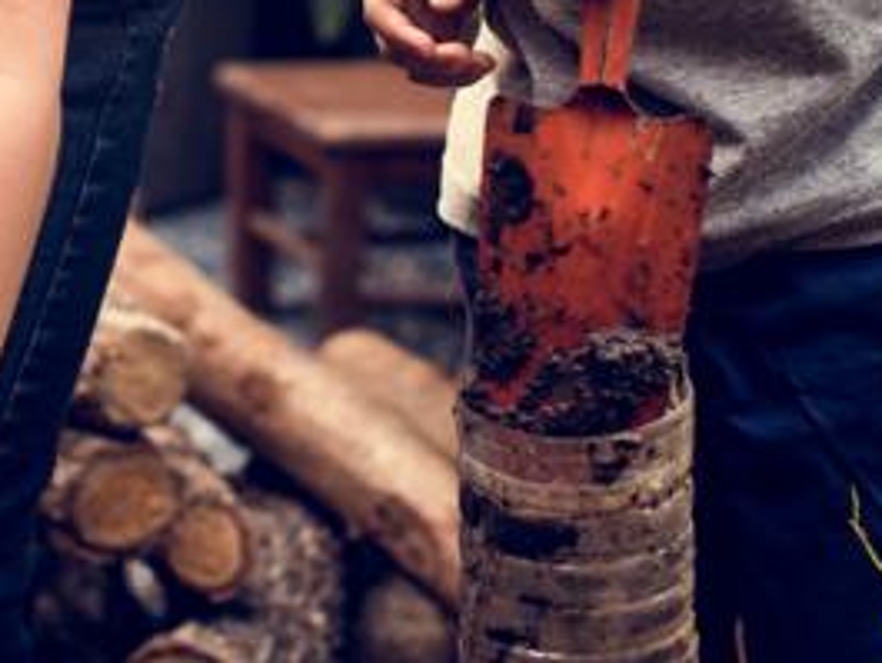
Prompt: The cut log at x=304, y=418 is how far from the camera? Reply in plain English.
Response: It's roughly 2.51 m from the lens.

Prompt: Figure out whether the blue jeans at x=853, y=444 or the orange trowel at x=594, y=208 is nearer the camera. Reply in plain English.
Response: The orange trowel is nearer the lens.

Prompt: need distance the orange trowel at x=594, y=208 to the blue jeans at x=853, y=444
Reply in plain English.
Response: About 0.34 m, straight-line.

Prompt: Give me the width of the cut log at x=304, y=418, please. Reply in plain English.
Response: That'd be about 0.06 m.

